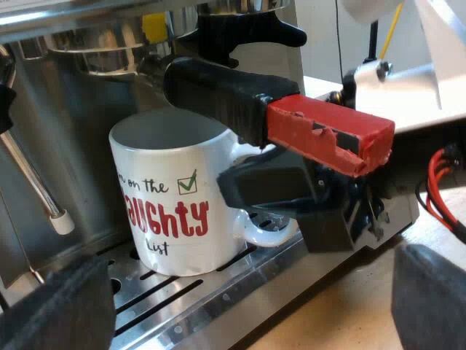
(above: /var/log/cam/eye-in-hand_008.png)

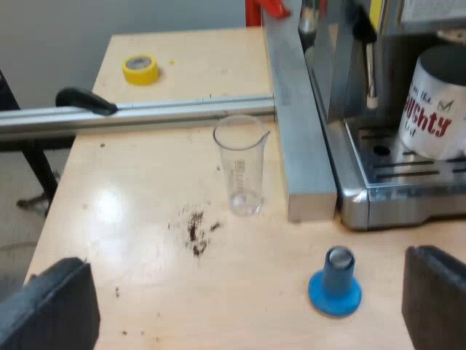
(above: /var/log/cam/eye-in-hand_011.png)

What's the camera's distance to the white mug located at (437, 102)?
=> It's 43.0 cm away.
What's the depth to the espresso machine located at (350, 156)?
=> Approximately 49.3 cm.
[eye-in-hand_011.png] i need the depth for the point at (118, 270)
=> Close to 46.8 cm.
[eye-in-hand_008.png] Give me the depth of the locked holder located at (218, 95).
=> It's 19.3 cm away.
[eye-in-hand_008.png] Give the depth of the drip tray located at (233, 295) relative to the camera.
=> Roughly 28.6 cm from the viewpoint.
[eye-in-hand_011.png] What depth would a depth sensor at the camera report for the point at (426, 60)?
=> Around 43.8 cm.
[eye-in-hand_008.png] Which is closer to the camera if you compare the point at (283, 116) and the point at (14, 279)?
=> The point at (283, 116) is closest.
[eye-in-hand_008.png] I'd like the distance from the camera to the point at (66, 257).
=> About 32.9 cm from the camera.
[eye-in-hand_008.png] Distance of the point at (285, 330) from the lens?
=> Close to 31.8 cm.
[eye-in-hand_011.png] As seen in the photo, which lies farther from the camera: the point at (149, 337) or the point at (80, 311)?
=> It's the point at (149, 337).
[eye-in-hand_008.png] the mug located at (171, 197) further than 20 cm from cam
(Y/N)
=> Y.
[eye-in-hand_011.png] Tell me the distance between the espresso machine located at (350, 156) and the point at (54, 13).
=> roughly 81.4 cm
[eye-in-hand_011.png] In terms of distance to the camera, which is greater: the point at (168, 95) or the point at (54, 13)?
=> The point at (54, 13) is farther.
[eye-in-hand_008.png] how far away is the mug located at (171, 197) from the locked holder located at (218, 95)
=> Approximately 10.2 cm.
